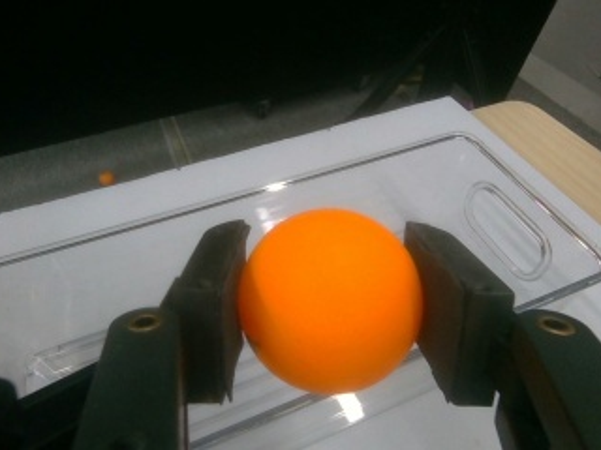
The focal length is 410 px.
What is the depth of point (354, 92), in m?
1.512
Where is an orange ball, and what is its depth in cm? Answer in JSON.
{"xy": [329, 295], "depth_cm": 7.5}
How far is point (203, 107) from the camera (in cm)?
132.9
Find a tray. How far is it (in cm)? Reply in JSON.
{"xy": [19, 310], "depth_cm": 18.7}
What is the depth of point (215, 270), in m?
0.077
